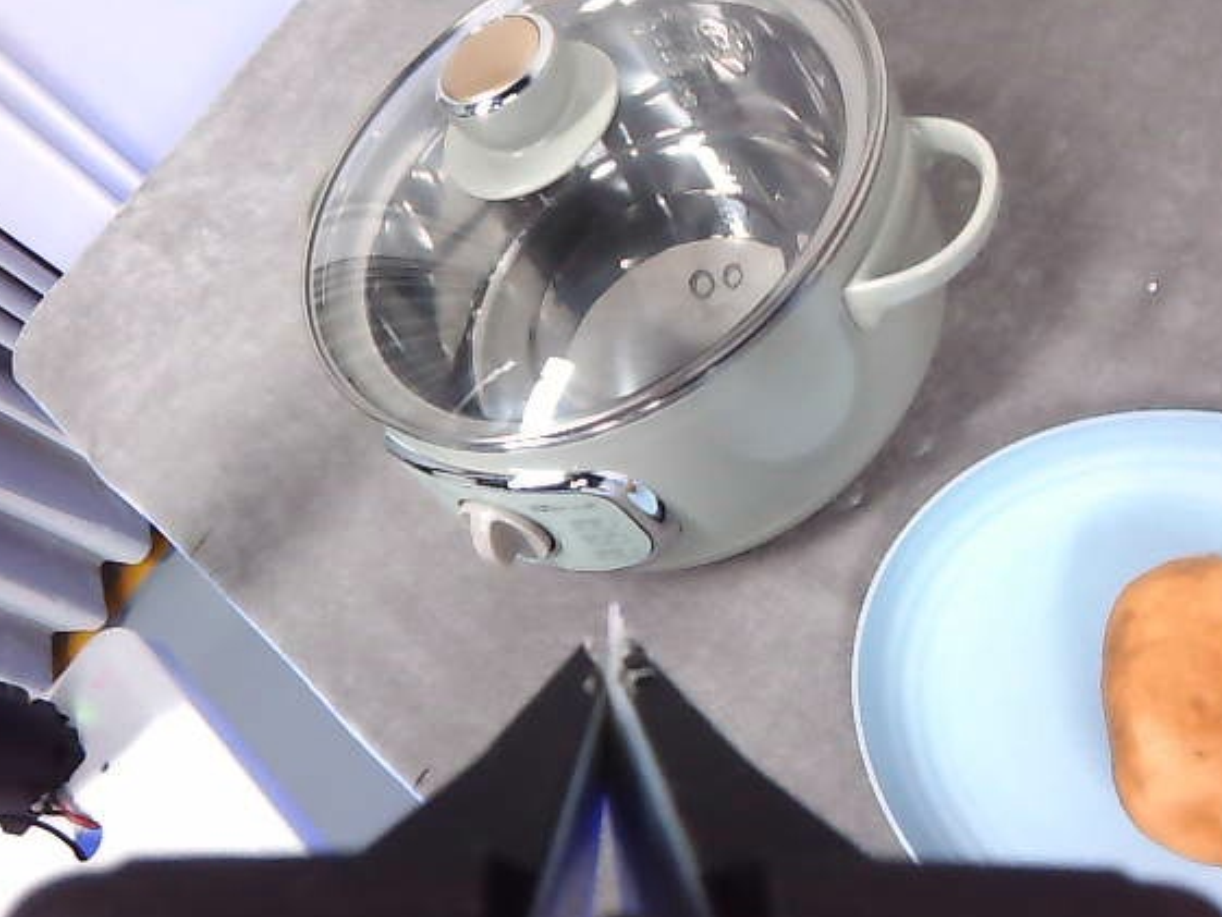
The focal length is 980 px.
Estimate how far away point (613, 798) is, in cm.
11.3
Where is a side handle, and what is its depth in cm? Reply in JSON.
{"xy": [987, 192], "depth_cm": 31.1}
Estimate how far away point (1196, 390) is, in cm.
37.8
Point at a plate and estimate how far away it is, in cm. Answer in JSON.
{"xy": [983, 674], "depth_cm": 36.1}
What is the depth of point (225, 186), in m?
0.74
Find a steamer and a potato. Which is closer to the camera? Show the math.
Steamer: pixel (765, 425), depth ≈ 34.0 cm
Potato: pixel (1199, 711), depth ≈ 28.4 cm
Compare the depths: 28.4 < 34.0
Closer: potato
